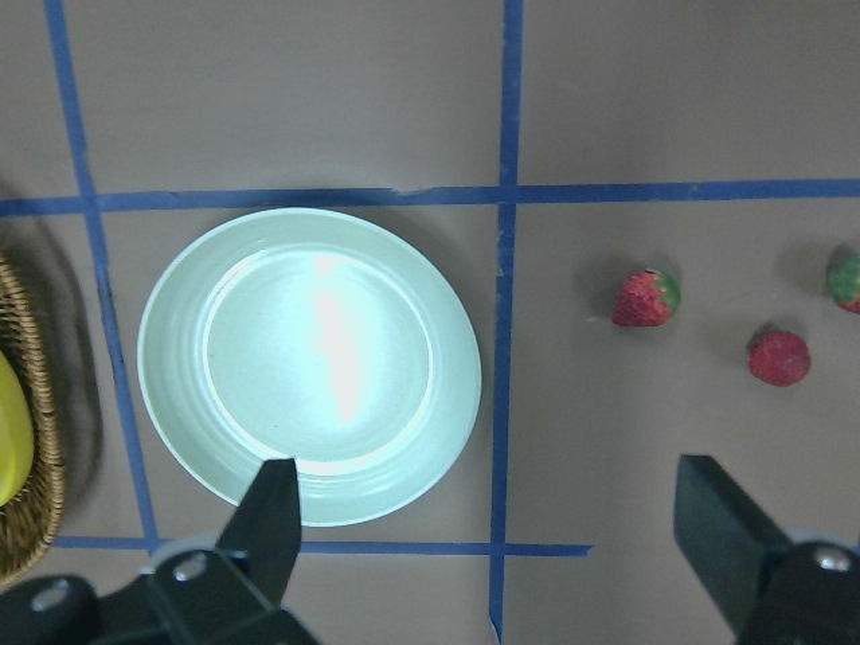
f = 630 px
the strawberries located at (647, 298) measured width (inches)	1.1
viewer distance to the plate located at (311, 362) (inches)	14.7
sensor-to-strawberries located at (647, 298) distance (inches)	13.0
